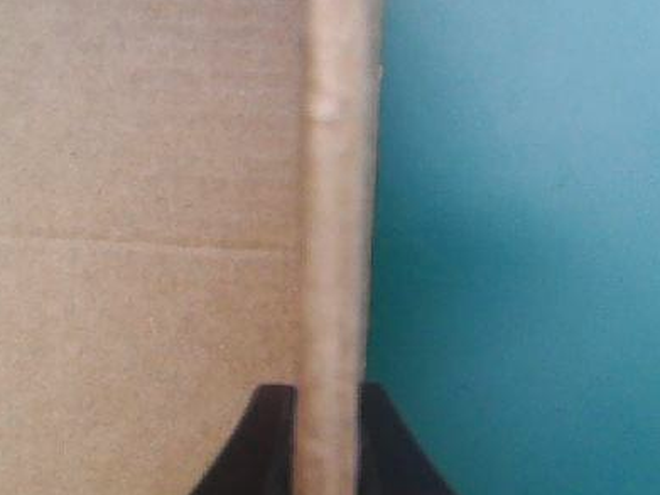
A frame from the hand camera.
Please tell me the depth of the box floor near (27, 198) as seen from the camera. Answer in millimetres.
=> 176 mm or so.
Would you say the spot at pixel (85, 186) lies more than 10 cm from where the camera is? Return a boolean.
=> True
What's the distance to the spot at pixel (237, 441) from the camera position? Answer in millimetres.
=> Approximately 100 mm.
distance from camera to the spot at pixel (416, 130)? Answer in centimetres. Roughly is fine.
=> I'd estimate 18 cm.
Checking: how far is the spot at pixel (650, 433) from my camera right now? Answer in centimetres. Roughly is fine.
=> About 19 cm.
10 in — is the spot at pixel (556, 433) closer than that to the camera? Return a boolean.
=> True
